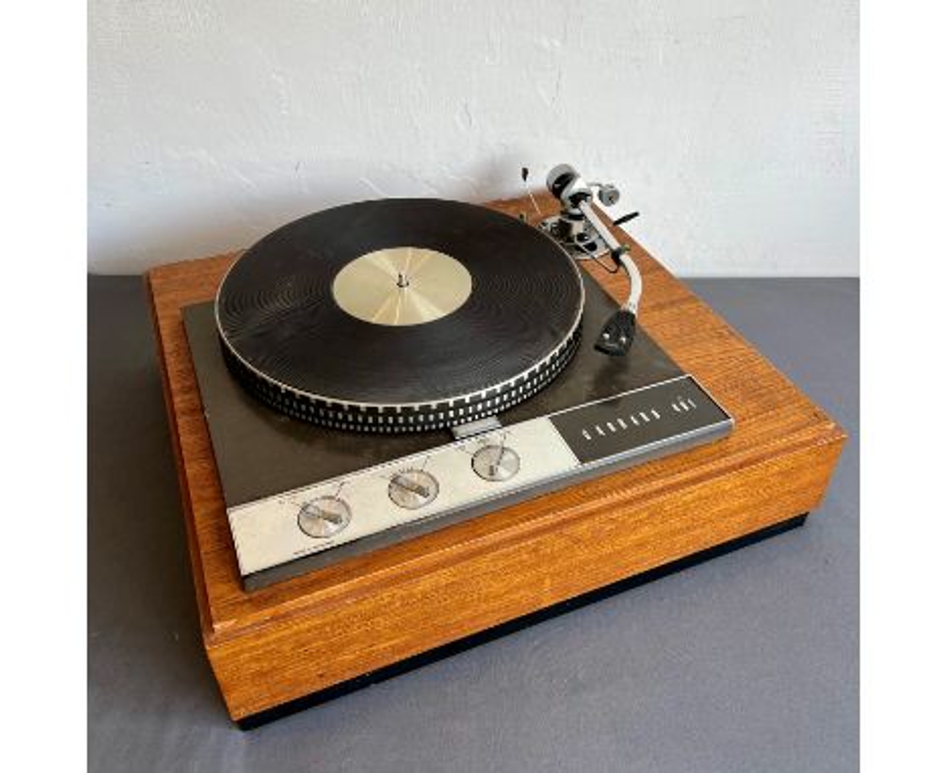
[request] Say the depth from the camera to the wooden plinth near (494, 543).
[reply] 95.9 cm
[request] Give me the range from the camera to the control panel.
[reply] 97.3 cm
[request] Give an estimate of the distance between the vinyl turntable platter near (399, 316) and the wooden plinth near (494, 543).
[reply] 19.4 cm
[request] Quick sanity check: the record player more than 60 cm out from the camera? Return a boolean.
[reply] true
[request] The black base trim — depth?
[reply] 103.1 cm
